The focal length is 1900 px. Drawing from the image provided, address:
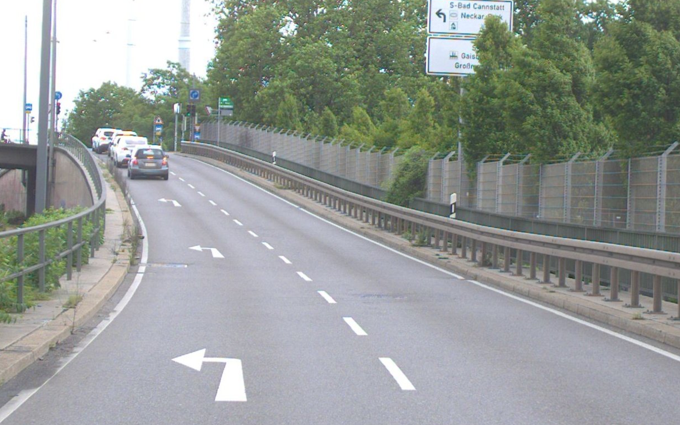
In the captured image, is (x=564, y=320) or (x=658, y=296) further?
(x=658, y=296)

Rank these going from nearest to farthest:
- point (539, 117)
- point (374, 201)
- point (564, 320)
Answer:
point (564, 320), point (539, 117), point (374, 201)

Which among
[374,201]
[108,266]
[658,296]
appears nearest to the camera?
[658,296]

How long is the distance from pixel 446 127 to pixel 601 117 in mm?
24271

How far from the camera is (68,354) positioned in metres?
18.8

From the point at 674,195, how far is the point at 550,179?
34.0ft

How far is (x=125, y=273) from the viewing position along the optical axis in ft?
108

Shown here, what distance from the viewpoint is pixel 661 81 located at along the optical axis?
29376mm

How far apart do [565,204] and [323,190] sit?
38012 mm

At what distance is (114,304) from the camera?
25783mm

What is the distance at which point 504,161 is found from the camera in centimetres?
4539

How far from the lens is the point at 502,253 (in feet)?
127

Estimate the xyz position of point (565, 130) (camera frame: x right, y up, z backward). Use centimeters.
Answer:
(442, 160, -3736)

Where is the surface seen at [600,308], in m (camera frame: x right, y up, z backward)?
(3.53, -1.30, -25.89)

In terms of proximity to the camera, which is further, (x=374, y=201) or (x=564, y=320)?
(x=374, y=201)

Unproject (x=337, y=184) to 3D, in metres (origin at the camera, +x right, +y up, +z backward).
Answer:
(-0.10, 1.04, -69.87)

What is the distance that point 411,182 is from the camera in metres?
55.7

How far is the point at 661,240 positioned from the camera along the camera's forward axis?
27.8 meters

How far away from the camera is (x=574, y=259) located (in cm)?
3448

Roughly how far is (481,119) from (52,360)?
2914cm

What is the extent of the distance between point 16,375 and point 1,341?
3.26 metres

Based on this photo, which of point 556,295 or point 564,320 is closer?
point 564,320

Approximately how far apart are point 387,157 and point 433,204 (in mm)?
11450
